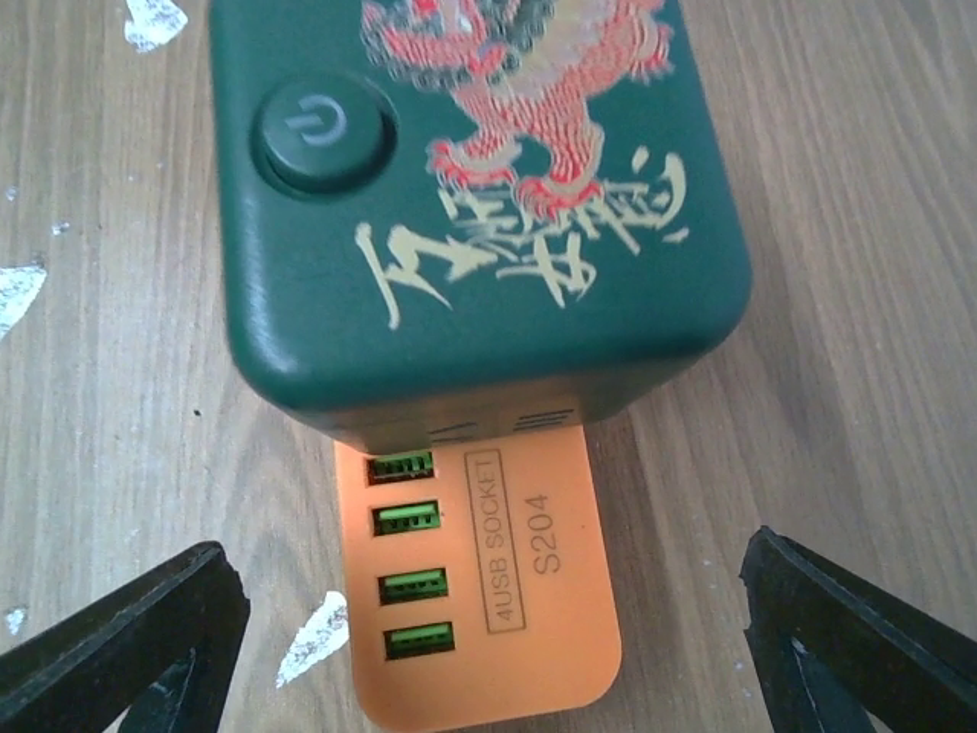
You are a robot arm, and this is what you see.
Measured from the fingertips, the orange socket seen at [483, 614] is 1.6 centimetres away.
